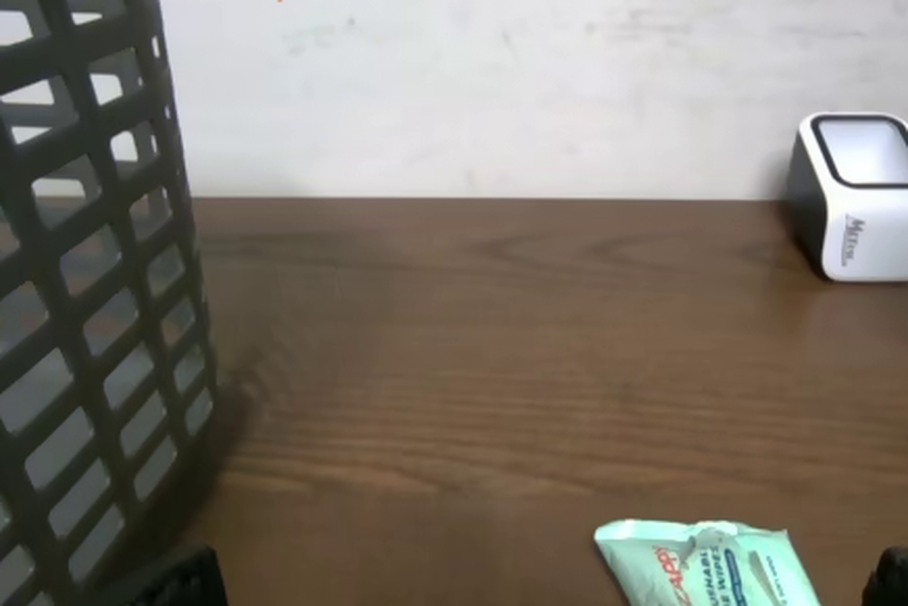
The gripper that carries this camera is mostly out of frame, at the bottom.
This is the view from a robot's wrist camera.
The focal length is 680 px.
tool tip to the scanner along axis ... 38 cm
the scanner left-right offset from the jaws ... right 22 cm
